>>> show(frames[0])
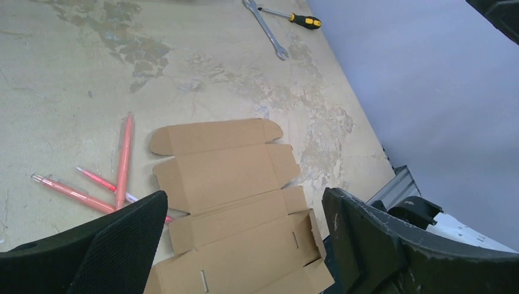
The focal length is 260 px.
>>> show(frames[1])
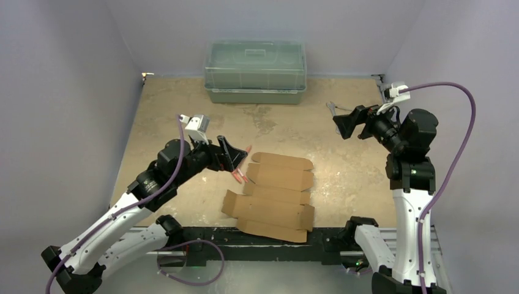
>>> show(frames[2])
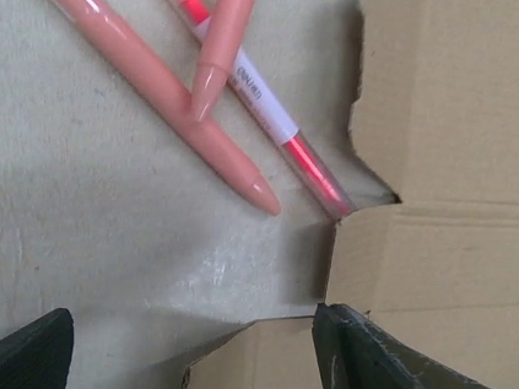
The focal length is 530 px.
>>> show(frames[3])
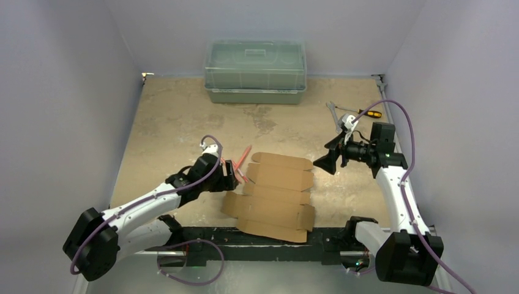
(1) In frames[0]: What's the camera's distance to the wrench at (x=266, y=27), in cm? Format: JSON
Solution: {"value_cm": 62.5}
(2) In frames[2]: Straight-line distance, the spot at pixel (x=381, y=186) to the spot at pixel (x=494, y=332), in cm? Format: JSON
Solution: {"value_cm": 10.5}
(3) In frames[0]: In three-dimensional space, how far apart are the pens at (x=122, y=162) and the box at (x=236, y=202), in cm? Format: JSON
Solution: {"value_cm": 17.9}
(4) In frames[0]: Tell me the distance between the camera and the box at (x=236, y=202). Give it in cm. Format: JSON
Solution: {"value_cm": 43.0}
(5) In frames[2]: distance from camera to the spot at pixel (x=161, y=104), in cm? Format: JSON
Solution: {"value_cm": 16.3}
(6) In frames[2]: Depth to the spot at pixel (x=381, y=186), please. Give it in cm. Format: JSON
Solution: {"value_cm": 21.5}
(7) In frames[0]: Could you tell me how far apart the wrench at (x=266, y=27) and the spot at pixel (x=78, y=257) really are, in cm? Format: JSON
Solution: {"value_cm": 64.2}
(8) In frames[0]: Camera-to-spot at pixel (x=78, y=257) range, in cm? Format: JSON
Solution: {"value_cm": 7.0}
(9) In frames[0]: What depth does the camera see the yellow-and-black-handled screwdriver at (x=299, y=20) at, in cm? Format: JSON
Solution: {"value_cm": 69.3}
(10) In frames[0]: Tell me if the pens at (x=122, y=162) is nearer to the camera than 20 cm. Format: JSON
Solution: {"value": false}
